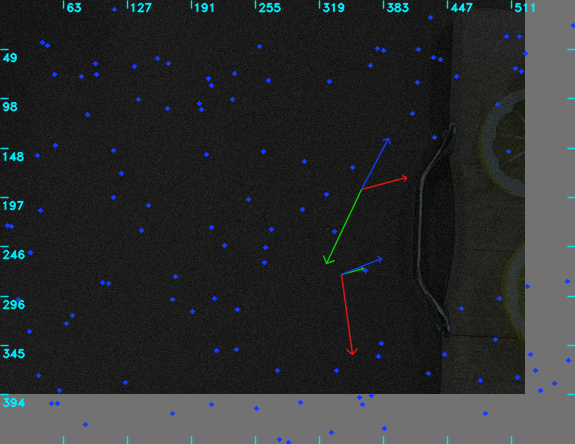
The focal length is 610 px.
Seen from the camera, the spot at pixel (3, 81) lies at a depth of 33 centimetres.
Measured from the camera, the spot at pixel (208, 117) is 33 centimetres away.
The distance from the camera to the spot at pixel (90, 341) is 32 centimetres.
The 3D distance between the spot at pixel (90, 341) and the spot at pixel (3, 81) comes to 15 centimetres.
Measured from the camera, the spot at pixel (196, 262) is 33 centimetres away.
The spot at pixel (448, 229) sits 33 centimetres from the camera.
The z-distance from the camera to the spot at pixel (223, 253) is 33 centimetres.
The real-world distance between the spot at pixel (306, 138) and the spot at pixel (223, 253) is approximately 8 centimetres.
